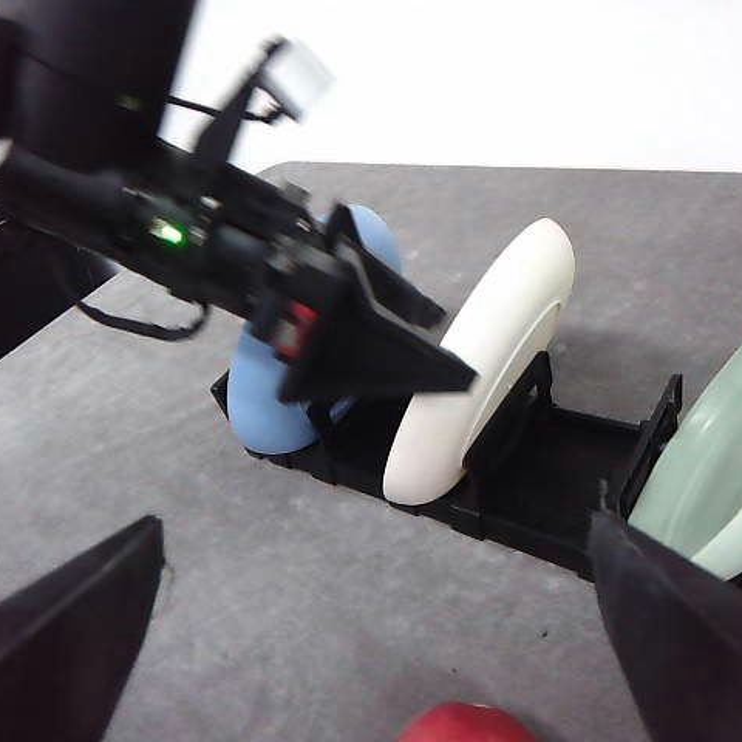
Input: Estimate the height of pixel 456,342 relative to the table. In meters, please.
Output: Its height is 0.186 metres.
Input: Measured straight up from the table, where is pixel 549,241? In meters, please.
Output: It's 0.196 metres up.
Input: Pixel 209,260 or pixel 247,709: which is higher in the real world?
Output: Pixel 209,260 is higher.
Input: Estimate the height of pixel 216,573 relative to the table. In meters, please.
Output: It's 0.000 metres up.
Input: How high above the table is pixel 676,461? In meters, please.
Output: It's 0.030 metres up.
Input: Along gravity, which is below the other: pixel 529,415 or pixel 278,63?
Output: It's pixel 529,415.
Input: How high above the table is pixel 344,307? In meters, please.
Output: It's 0.229 metres up.
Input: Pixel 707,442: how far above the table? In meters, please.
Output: Its height is 0.034 metres.
